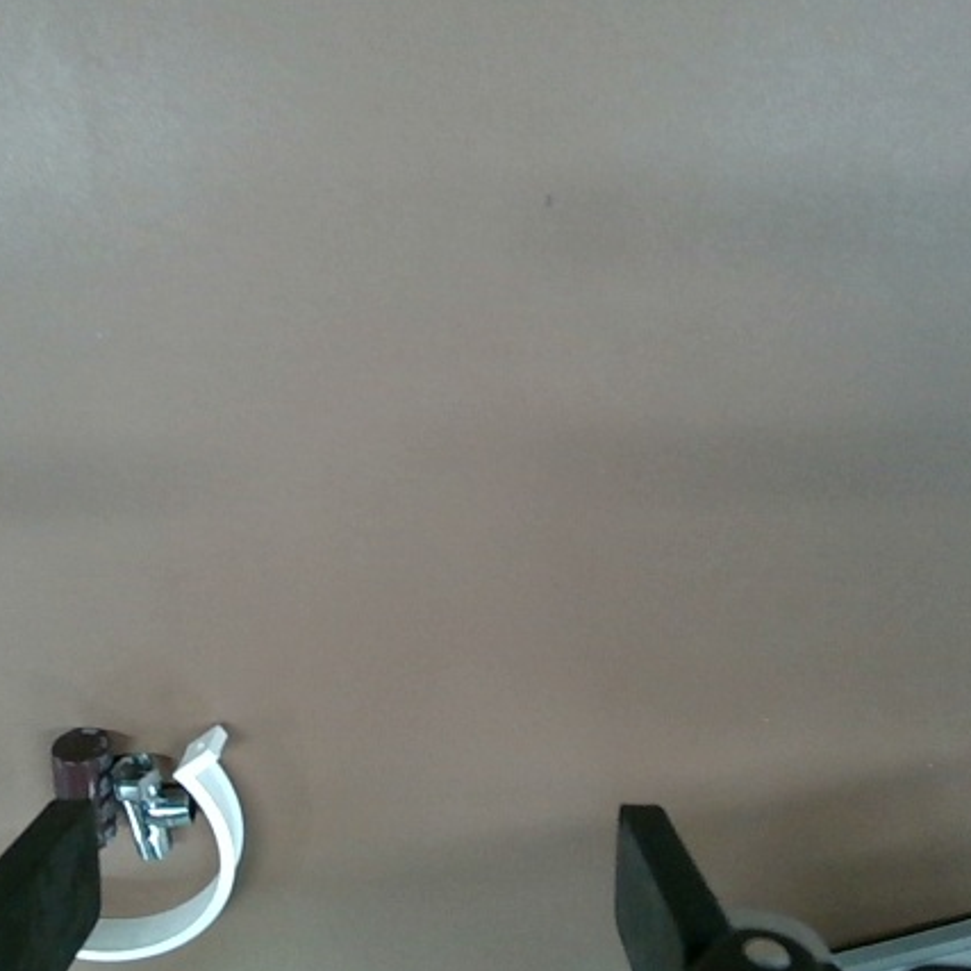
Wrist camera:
gripper advance needed to reach the white curved strip (centimetres):
32
required lateral move for the white curved strip:
left
